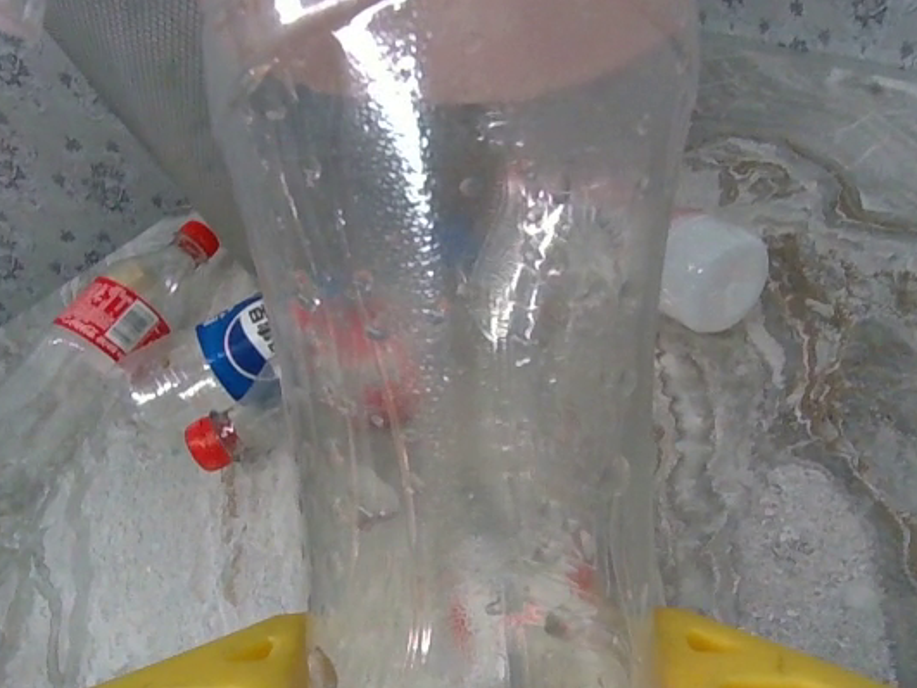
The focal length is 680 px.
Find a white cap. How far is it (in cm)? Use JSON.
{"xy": [715, 263], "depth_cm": 31.6}
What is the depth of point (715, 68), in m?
0.527
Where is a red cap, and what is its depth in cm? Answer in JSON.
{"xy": [204, 445], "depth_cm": 36.8}
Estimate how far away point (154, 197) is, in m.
0.673
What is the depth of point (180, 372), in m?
0.406
